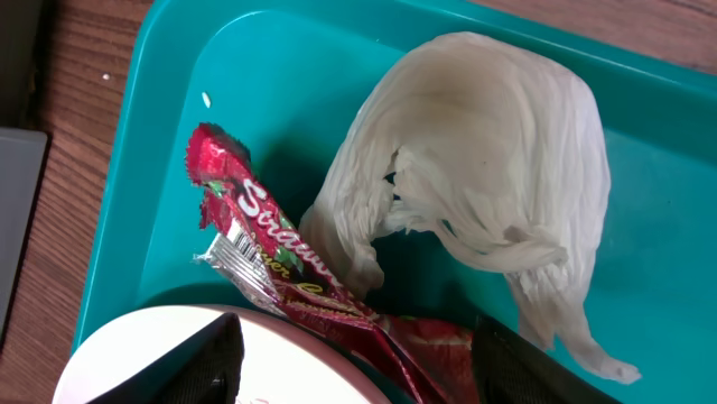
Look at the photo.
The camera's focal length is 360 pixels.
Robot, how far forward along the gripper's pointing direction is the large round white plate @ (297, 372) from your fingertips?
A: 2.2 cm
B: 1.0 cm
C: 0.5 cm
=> A
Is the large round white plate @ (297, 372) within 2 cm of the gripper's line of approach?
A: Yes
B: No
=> B
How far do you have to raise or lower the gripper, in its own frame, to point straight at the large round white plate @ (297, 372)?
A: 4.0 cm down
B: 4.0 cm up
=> A
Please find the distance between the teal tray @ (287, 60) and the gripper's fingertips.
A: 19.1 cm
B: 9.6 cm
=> B
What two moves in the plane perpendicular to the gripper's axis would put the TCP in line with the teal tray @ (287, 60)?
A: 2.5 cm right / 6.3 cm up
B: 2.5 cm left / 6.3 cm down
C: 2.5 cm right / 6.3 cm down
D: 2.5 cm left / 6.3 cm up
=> D
